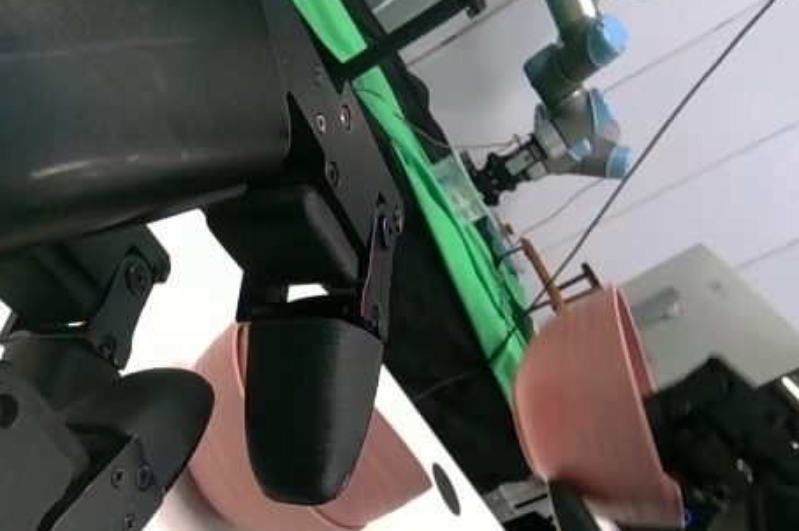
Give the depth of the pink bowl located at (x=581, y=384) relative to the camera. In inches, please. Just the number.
12.5

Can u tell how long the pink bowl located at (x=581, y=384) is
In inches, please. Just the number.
3.9

